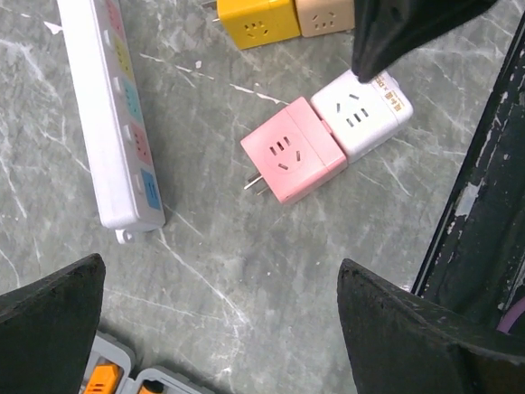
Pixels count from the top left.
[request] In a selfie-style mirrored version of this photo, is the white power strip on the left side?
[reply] no
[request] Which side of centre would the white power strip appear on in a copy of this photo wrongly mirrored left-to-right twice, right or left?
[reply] left
